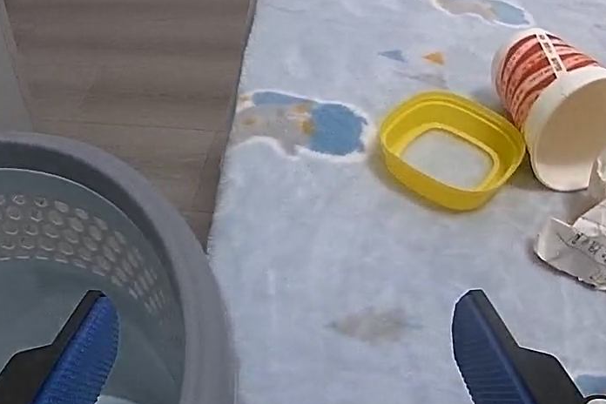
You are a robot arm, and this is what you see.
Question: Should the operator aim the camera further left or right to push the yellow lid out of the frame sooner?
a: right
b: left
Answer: b

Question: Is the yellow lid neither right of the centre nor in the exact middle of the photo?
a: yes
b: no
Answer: b

